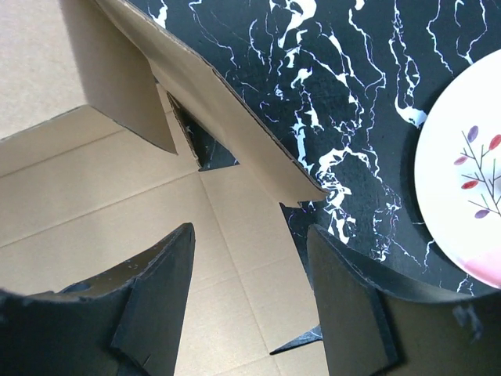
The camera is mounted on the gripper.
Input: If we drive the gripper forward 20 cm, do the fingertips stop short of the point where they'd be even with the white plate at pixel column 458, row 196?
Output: No
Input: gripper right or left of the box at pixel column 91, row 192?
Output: right
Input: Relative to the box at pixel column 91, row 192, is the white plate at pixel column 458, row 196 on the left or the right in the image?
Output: right
